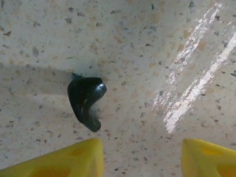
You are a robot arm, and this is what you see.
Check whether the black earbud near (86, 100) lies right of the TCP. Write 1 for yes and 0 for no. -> 0
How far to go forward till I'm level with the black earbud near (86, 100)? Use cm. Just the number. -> 2.2
